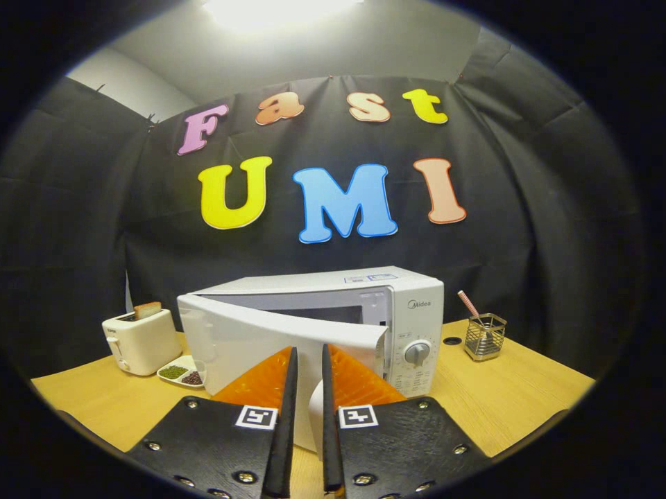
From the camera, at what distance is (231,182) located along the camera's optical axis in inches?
29.65

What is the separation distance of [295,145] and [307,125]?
0.391ft

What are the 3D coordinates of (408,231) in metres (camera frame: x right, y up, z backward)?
(0.246, 0.067, -0.712)

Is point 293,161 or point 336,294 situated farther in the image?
point 293,161

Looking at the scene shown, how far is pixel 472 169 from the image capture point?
0.717 m

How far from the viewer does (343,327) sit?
151 mm

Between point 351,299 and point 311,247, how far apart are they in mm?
449

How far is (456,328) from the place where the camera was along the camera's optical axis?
0.587 metres

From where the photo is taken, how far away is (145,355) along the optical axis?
0.326 m

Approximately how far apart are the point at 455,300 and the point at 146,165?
1.497 meters

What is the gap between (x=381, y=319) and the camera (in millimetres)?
286

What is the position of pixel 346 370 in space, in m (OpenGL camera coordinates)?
(0.008, -0.073, -0.104)

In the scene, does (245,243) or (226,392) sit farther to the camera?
(245,243)

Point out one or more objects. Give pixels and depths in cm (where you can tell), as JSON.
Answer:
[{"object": "white boxy microwave", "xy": [412, 304], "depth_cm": 27.1}, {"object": "wooden bench", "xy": [508, 396]}]

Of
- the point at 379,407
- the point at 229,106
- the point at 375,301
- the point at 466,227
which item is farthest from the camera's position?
the point at 229,106

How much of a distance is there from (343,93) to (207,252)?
966mm

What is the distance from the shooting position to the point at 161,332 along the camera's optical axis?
0.418m

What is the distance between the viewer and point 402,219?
71.7 centimetres
